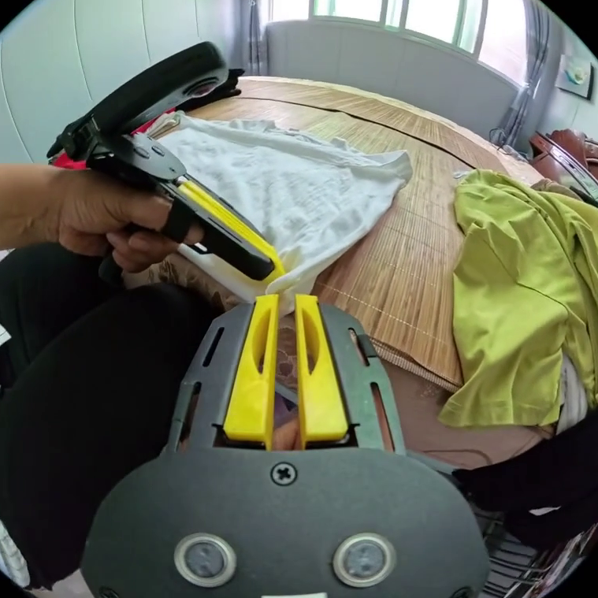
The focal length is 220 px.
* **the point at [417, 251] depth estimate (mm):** 285
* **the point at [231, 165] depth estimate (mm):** 343
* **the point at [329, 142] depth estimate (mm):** 463
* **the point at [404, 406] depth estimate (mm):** 220
